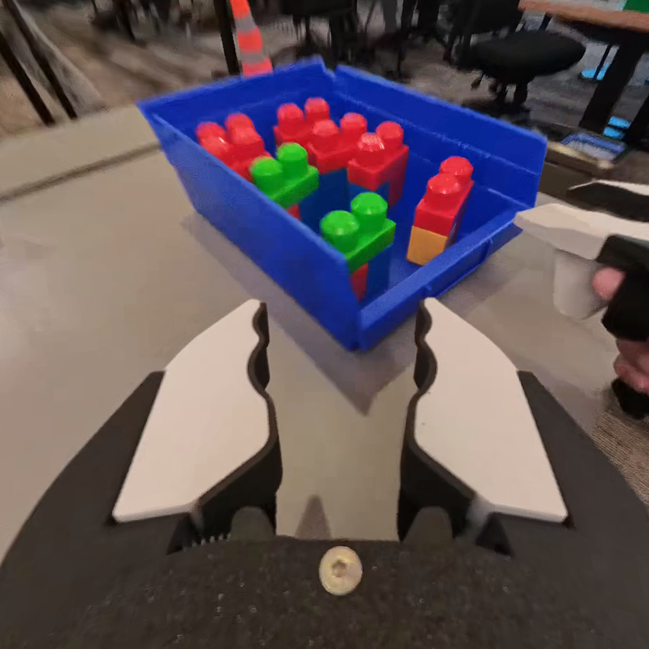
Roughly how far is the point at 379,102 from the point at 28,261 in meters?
0.377

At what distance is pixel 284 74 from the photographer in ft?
1.264

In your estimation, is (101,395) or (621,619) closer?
(621,619)

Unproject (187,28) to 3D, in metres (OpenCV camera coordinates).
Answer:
(-1.344, -2.970, 3.650)

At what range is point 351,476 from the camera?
0.209m

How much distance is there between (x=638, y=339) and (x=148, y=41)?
15.590ft

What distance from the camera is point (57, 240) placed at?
37.3 cm

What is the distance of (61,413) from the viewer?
248 millimetres

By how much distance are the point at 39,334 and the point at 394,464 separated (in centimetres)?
29.0

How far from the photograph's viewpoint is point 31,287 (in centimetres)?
32.9

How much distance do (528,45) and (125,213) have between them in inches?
80.28

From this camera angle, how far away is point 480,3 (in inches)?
58.16

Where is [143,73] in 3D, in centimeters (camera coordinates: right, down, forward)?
(-142.2, -201.3, 293.7)

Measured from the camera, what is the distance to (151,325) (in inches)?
11.58

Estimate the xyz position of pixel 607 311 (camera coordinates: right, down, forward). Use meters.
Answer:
(0.149, -0.007, 0.173)

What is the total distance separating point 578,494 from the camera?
59 millimetres

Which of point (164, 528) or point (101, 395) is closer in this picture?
point (164, 528)

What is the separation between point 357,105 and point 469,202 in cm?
16.7

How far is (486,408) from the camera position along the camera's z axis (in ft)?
0.253

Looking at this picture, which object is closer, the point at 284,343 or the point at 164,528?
the point at 164,528

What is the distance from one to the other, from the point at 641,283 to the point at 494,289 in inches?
5.55
